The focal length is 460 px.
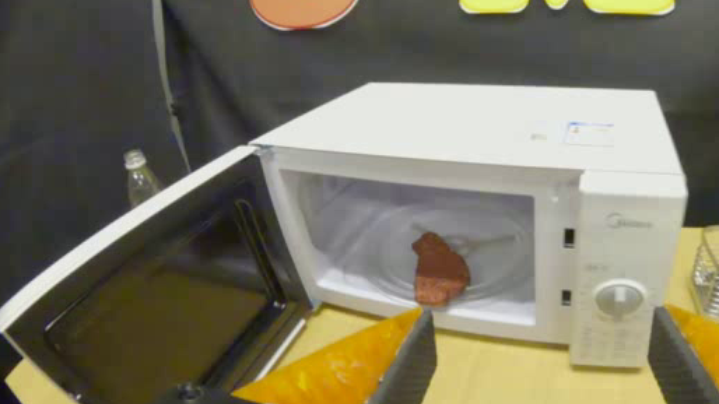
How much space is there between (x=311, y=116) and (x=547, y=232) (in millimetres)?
339

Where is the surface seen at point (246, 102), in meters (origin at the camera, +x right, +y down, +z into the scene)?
(-0.258, -0.228, 0.946)

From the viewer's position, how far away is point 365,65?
2.513 feet

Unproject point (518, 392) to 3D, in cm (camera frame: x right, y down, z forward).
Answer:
(13.5, 21.8, 38.8)

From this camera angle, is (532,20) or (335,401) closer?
(335,401)

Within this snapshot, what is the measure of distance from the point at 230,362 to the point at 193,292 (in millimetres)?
94

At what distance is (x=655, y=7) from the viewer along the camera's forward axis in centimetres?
52.2

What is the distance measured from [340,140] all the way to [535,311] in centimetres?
28.1

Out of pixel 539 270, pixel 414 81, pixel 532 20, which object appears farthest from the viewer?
pixel 414 81

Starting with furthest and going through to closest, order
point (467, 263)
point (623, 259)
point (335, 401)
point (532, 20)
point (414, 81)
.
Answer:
1. point (414, 81)
2. point (532, 20)
3. point (467, 263)
4. point (623, 259)
5. point (335, 401)

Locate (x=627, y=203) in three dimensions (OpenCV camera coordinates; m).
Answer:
(0.181, 0.005, 0.268)

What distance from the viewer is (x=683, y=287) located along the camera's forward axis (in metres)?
0.446

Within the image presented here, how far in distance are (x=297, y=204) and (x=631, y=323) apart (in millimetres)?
367

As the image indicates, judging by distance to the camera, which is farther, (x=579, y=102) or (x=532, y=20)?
(x=532, y=20)

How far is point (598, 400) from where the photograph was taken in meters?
0.347

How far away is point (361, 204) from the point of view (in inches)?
25.14

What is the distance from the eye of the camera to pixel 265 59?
872 mm

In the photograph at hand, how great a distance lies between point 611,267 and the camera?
0.984ft

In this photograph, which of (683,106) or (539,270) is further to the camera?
(683,106)

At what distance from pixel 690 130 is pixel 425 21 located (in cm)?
50.5

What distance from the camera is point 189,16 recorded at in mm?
936

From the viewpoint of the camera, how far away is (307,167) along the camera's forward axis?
453 mm

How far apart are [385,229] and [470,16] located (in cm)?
43.5
